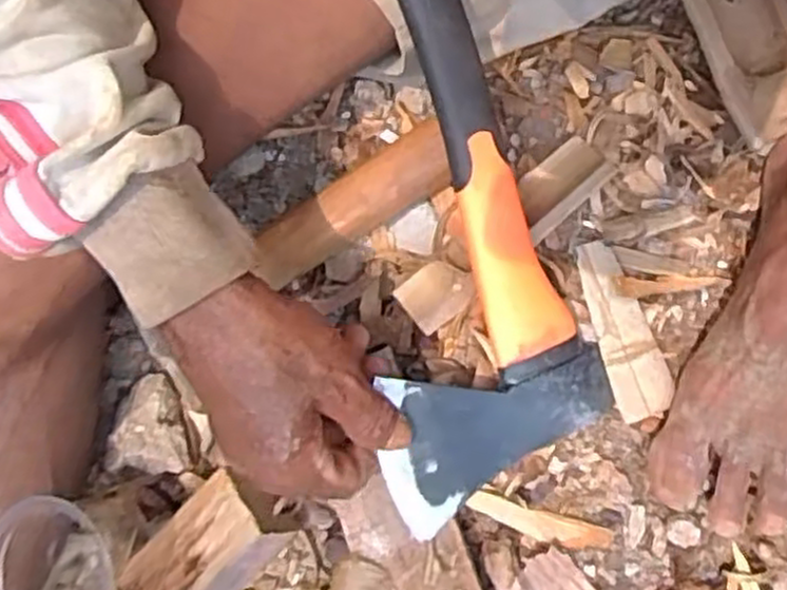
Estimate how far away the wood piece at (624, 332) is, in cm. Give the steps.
Opposite edges: (598, 240), (653, 419)
Actual size ≈ 10.8 cm
Size in pixels = √((653 − 598)² + (419 − 240)²) = 187 px
Focal length ≈ 800 px
Distance from the camera = focal length × actual size / size in pixels = 800 × 10.8 / 187 = 46.2 cm
